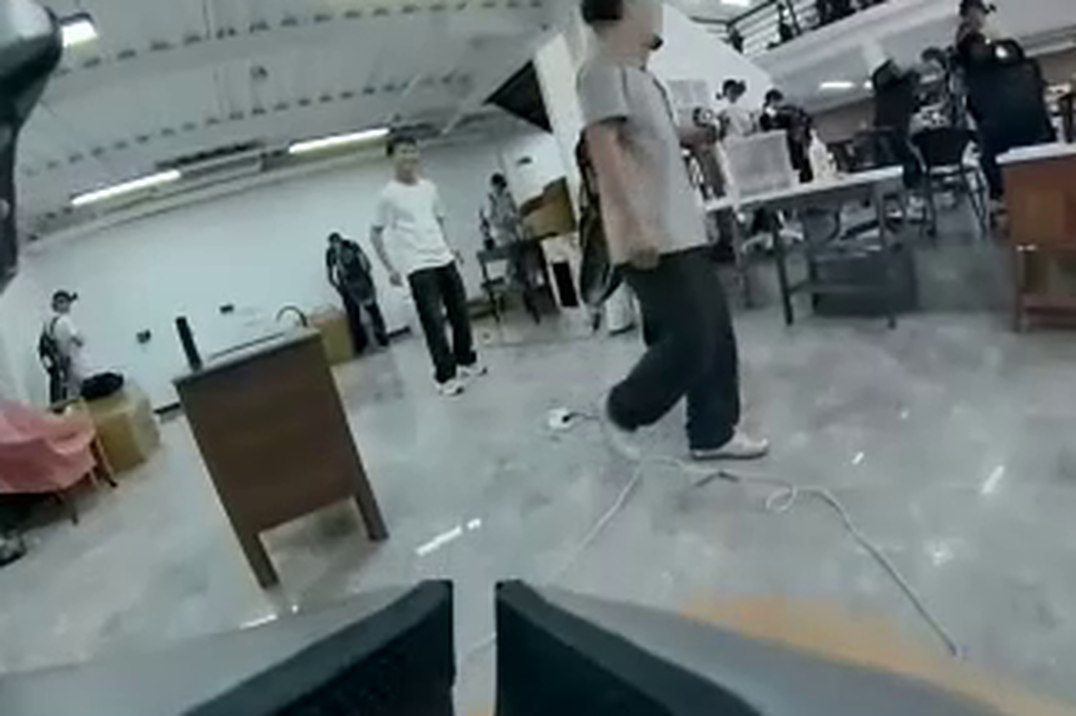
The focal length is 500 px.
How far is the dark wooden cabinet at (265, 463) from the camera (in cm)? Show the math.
Physical size: about 46.4 cm
Endpoints: (215, 484), (351, 428)
Size in pixels = sqrt((351 - 215)^2 + (484 - 428)^2) = 147 px
Depth = focal length * physical size / size in pixels = 500 * 46.4 / 147 = 157.8 cm
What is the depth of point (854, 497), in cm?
112.0
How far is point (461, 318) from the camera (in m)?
3.55
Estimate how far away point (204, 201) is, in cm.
508.8
